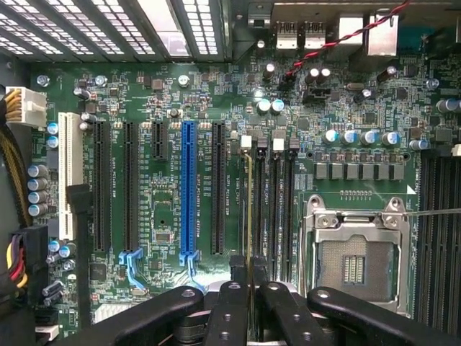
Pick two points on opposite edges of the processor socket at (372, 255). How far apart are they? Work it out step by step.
Real span ≈ 7.1 cm
Edge pixels: (309, 254), (409, 256)
Apparent span = √((409 − 309)² + (256 − 254)²) = 100 px
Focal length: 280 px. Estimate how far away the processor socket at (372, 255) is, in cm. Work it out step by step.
Distance from the camera = focal length × real span / apparent span = 280 × 7.1 / 100 = 19.9 cm
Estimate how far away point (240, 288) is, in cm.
10.8
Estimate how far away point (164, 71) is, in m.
0.200
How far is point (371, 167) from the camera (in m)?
0.193
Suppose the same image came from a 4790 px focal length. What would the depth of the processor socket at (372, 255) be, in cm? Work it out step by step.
Distance from the camera = focal length × real span / apparent span = 4790 × 7.1 / 100 = 340.1 cm
